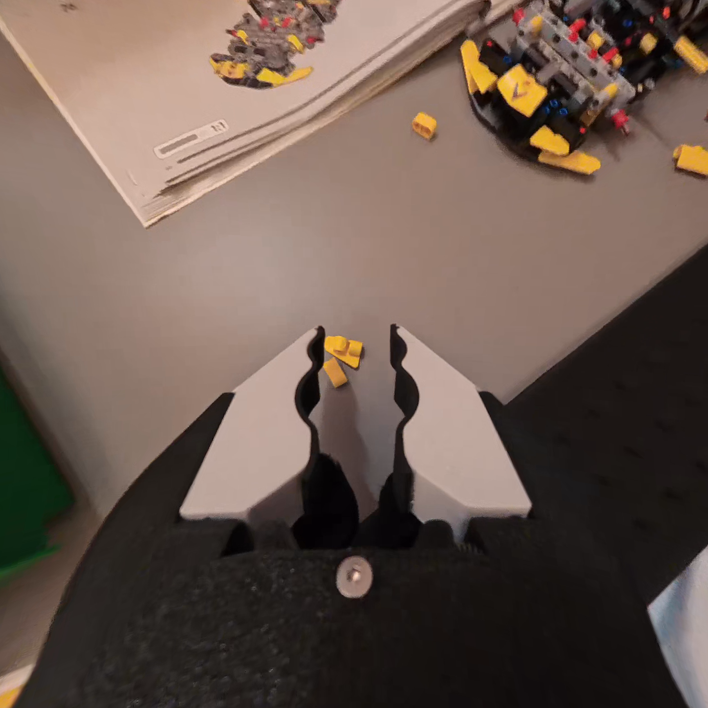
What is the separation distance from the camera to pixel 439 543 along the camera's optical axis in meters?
0.056

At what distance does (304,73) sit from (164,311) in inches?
6.97

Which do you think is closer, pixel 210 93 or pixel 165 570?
pixel 165 570

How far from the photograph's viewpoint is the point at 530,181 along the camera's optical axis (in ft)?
0.672

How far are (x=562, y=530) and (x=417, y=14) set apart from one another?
11.56 inches

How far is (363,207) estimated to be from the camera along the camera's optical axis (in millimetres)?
197

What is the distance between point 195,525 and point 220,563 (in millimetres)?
13

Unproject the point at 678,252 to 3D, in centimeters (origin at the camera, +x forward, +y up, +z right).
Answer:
(19.8, 6.5, 20.9)

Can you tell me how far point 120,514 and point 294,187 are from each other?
0.627ft

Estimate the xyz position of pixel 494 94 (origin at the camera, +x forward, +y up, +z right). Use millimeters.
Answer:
(204, 167, 92)

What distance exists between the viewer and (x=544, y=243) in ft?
0.644

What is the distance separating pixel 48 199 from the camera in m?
0.190

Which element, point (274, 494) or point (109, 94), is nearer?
point (274, 494)

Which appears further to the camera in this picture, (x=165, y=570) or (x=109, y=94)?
(x=109, y=94)

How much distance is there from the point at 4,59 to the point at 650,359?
42.3 cm

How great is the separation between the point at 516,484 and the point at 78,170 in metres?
0.275

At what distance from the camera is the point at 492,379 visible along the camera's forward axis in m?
0.179

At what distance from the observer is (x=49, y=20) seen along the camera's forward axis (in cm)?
21.2

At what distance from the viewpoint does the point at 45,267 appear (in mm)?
182

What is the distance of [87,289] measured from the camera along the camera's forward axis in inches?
7.12

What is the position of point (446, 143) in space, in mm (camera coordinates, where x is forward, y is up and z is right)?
(208, 139, 62)

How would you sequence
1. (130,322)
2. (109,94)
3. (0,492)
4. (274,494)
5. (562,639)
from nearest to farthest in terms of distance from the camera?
(562,639) → (274,494) → (0,492) → (130,322) → (109,94)

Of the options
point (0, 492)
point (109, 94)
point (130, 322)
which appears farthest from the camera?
point (109, 94)
